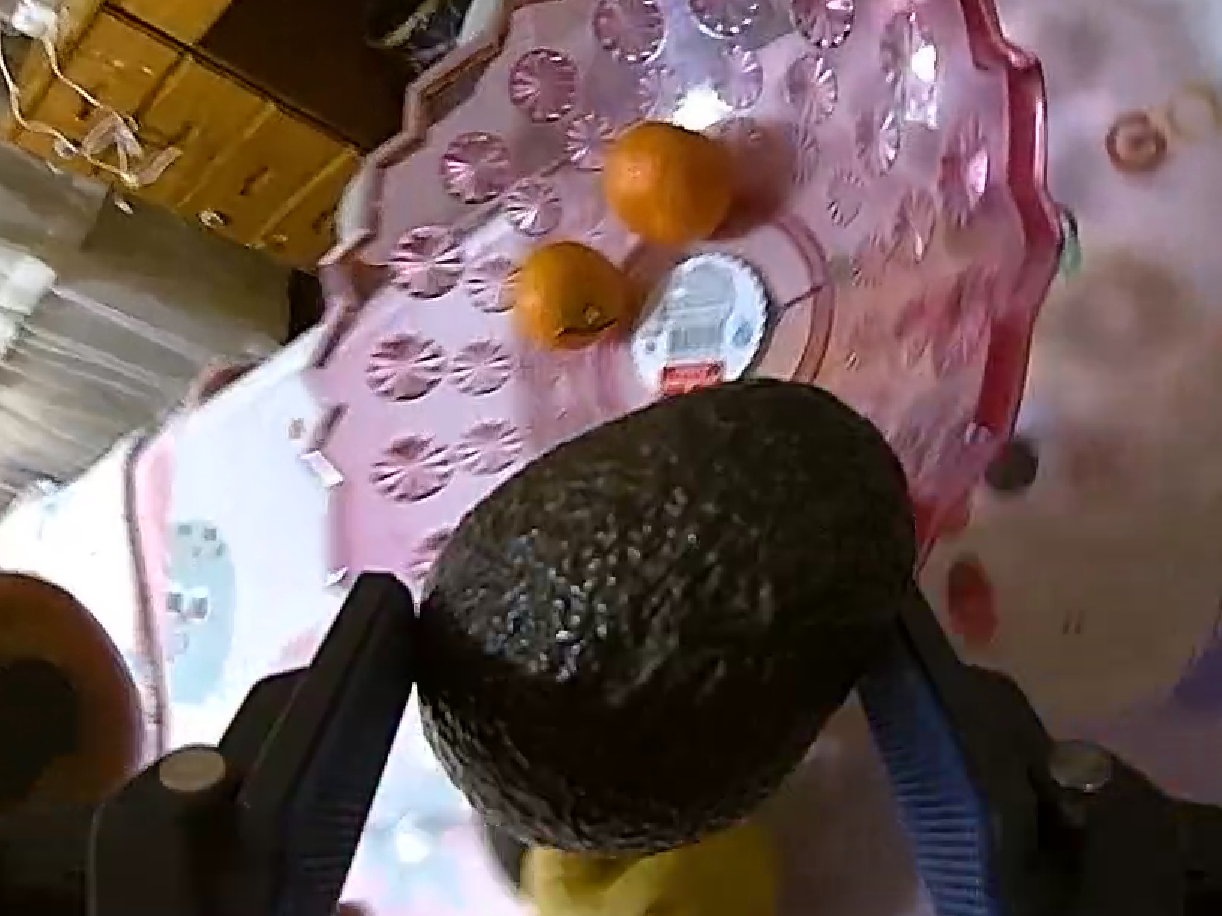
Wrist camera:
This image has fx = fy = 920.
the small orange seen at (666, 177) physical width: 44 millimeters
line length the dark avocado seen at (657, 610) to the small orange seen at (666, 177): 224 millimeters
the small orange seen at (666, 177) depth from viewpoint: 304 millimeters
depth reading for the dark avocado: 97 millimeters
